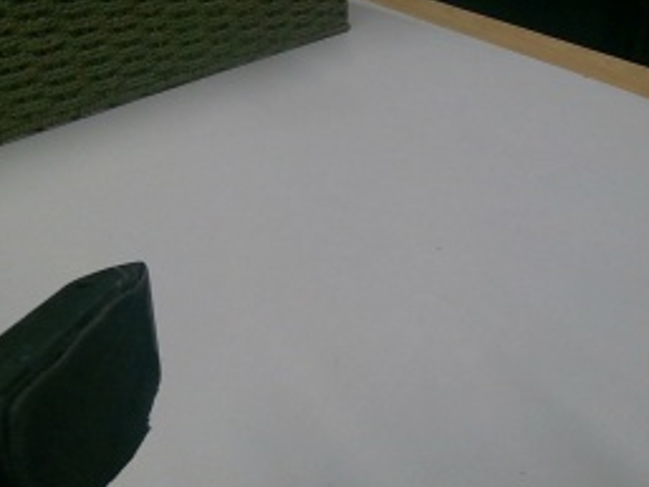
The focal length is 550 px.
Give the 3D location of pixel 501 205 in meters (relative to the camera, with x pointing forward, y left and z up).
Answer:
(0.299, -0.098, 0.021)

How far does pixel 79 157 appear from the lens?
1.243 ft

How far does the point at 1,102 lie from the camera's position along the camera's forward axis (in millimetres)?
389

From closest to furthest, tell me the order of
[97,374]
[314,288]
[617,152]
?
[97,374] → [314,288] → [617,152]

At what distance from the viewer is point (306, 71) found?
0.463 m

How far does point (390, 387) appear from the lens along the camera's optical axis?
0.215 meters

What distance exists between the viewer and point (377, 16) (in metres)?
0.560

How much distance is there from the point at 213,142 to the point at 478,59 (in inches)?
9.37

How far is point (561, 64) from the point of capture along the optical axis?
0.484m

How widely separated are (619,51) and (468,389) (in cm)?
162.4

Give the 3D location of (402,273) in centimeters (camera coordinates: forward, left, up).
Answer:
(26.4, -3.8, -1.5)

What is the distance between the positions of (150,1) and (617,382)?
1.301ft

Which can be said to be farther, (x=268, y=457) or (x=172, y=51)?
(x=172, y=51)

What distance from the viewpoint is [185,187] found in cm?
33.8

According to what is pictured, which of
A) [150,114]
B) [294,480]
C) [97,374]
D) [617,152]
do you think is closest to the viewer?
[97,374]

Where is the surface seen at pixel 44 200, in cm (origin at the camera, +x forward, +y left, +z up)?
(34.2, 16.8, 2.6)

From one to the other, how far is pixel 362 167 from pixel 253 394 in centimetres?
17.0

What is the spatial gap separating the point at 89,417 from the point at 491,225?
247mm

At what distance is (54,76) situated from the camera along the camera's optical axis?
40.0 centimetres

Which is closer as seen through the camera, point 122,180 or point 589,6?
point 122,180

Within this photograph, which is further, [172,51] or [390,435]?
[172,51]

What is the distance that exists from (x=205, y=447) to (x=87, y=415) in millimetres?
141

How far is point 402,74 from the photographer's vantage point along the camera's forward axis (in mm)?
446
